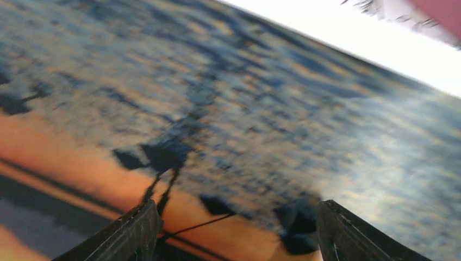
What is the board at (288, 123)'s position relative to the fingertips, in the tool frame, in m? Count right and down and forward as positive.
+0.02, -0.03, +0.02
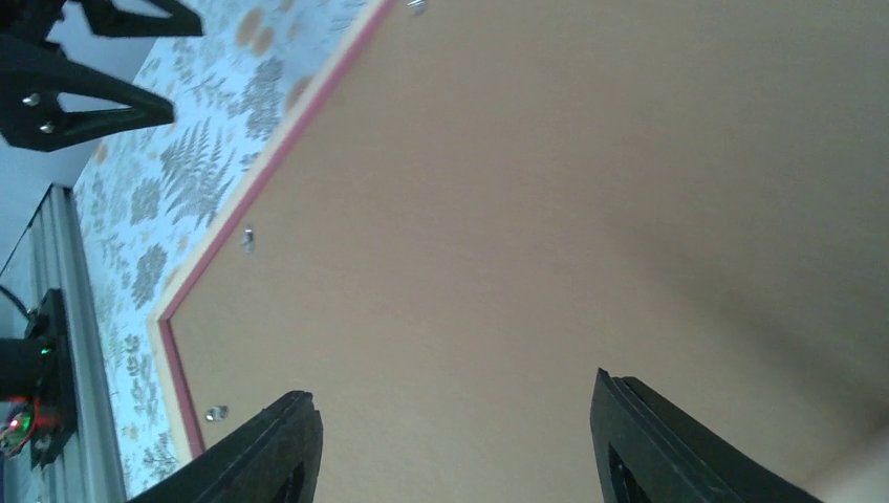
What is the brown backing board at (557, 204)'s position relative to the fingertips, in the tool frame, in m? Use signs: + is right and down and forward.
+0.04, +0.00, +0.12
